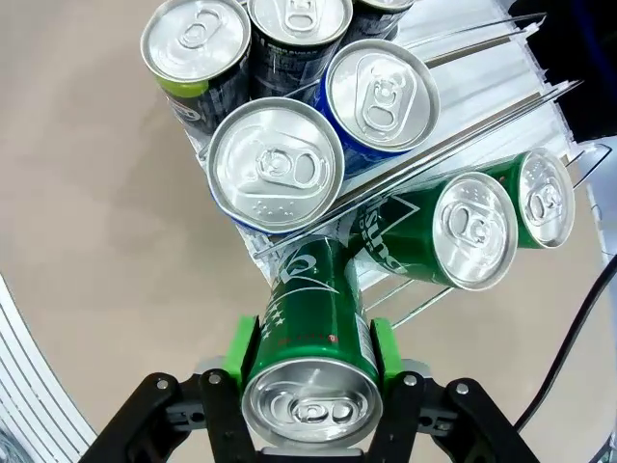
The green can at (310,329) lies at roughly 0.11 m from the camera.
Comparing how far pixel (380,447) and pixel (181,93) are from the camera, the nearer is pixel (380,447).
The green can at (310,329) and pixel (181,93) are 0.12 m apart.
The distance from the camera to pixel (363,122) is 0.13 m.
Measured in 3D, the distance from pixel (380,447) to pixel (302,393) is 0.03 m.
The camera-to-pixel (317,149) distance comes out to 0.13 m.
